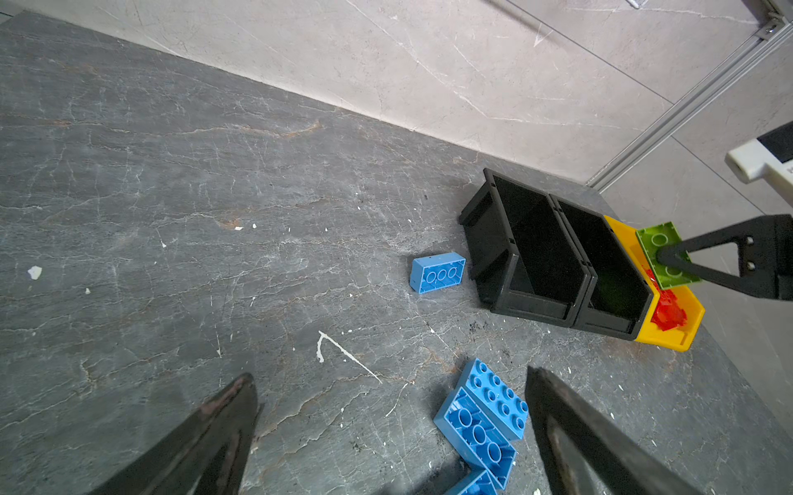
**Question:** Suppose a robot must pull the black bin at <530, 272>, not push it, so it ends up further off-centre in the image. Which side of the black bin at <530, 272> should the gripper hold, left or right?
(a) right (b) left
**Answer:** a

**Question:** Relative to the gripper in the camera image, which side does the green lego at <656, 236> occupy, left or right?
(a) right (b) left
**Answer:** a

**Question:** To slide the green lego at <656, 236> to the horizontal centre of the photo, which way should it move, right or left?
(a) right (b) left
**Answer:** b

